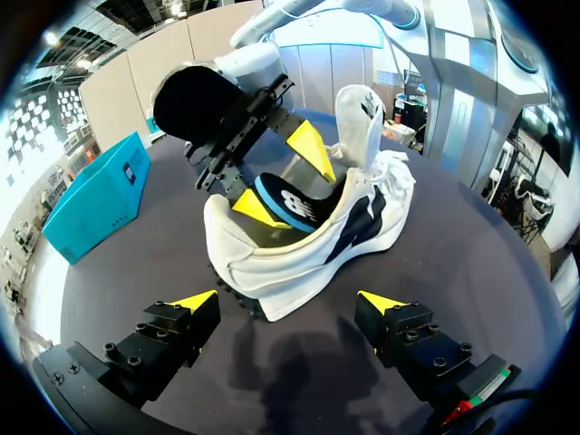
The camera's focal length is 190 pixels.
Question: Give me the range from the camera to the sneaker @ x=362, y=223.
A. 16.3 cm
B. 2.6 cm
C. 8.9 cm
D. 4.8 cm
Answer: A

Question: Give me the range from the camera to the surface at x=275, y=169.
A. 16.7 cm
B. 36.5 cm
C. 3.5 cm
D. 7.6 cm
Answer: B

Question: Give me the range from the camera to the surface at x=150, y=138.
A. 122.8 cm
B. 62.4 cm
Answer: A

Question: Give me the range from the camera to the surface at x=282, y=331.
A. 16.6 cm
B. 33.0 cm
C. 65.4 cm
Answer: A

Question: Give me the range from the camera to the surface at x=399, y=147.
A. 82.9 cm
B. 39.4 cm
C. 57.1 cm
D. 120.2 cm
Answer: B

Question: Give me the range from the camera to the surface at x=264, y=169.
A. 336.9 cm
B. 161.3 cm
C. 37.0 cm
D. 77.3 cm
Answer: C

